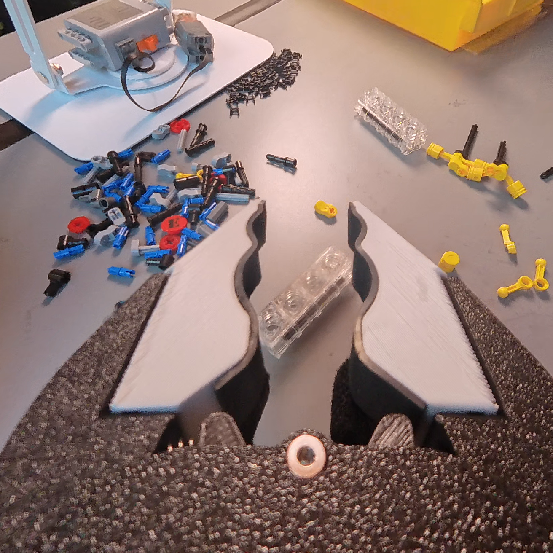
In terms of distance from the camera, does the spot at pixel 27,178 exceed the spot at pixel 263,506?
yes
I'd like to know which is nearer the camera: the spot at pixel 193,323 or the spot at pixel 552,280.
the spot at pixel 193,323
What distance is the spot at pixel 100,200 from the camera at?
236 millimeters
